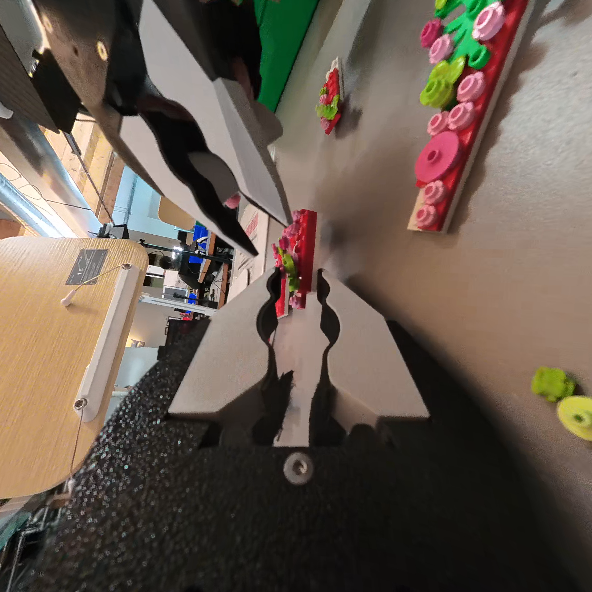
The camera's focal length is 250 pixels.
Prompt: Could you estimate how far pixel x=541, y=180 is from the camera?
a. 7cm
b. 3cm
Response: a

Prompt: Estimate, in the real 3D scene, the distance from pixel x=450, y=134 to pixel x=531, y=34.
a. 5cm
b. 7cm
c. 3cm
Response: c

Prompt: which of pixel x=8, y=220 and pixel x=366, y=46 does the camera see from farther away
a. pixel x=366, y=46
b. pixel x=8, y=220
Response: b

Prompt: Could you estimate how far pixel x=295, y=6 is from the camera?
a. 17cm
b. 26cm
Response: b

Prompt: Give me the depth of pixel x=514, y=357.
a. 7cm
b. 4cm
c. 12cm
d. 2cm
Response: a

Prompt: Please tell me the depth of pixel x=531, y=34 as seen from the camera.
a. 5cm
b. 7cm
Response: b

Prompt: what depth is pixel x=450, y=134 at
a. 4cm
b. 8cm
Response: b

